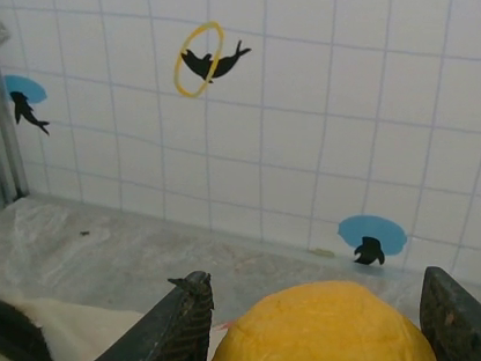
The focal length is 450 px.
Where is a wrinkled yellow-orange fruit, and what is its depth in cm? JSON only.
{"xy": [316, 344], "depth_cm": 7.8}
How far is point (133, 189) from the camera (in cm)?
67.5
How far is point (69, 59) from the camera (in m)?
0.61
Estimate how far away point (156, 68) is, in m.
0.58
